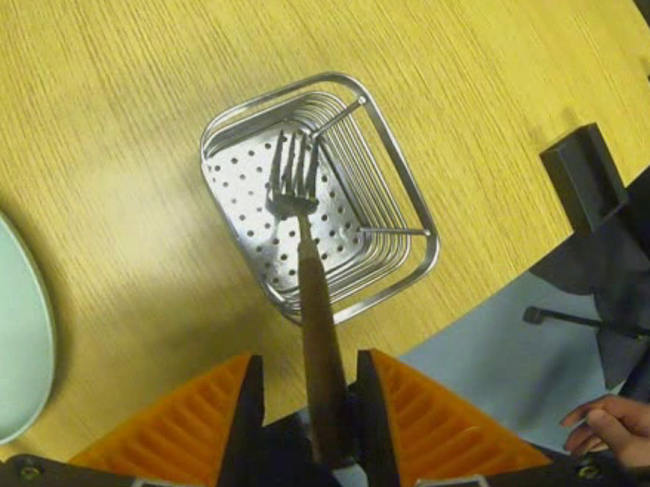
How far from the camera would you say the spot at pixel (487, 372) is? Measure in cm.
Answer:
About 129.6 centimetres.
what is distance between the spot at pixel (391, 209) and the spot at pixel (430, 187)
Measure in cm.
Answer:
About 4.2 centimetres apart.
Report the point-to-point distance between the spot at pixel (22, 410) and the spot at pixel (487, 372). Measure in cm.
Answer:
Close to 129.0 centimetres.
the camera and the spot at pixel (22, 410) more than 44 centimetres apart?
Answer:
Nope
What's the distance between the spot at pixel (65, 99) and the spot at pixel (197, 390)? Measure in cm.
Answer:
About 22.1 centimetres, straight-line.
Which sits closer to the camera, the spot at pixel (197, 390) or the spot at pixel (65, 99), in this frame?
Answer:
The spot at pixel (197, 390) is nearer.
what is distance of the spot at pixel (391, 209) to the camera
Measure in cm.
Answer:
About 28.0 centimetres from the camera.
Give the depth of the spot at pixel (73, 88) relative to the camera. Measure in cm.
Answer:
24.5 centimetres, roughly.
